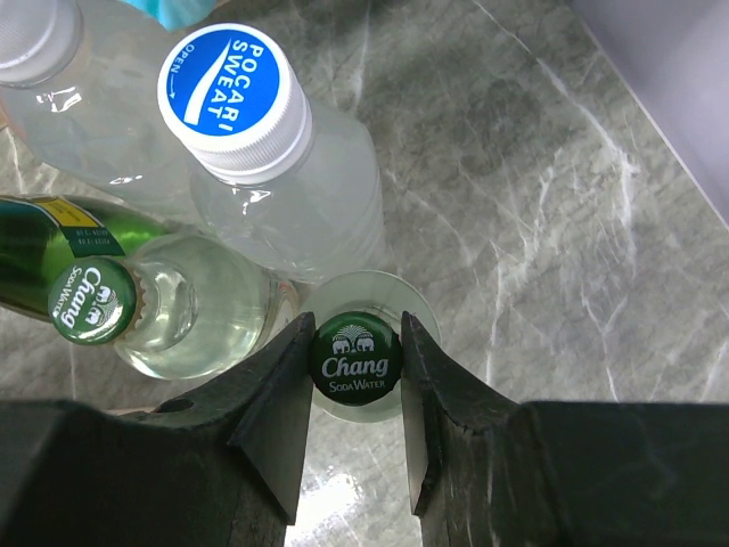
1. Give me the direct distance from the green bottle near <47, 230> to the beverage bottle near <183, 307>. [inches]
Around 2.9 inches
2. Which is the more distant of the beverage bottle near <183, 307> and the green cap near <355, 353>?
The beverage bottle
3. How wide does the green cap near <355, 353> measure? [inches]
Around 1.0 inches
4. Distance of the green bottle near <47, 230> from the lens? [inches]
Around 7.0 inches
